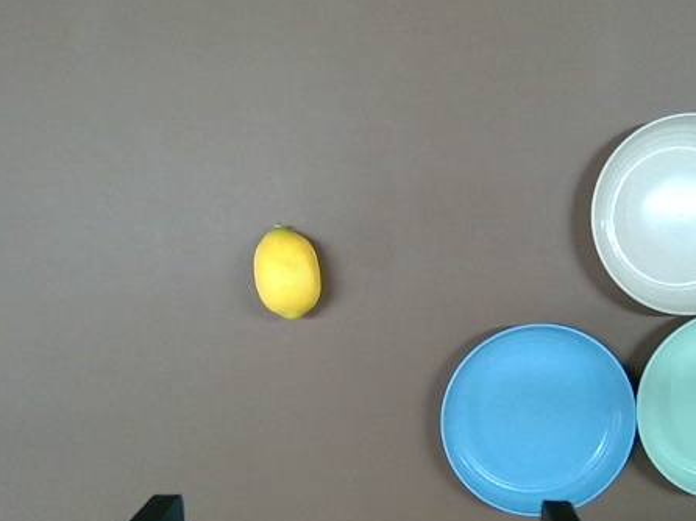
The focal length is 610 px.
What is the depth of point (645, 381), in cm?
61.0
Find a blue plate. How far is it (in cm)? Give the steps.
Position in the image: (540, 403)
Opposite edges: (442, 420), (634, 420)
Size in pixels = 634 - 442 = 192 px
Actual size: about 19.5 cm
Distance = focal length * actual size / size in pixels = 610 * 19.5 / 192 = 62.0 cm
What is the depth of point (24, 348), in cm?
62.7
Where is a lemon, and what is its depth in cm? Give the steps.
Position in the image: (287, 267)
Opposite edges: (287, 226), (287, 318)
Size in pixels = 318 - 226 = 92 px
Actual size: about 8.8 cm
Distance = focal length * actual size / size in pixels = 610 * 8.8 / 92 = 58.3 cm
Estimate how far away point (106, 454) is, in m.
0.637
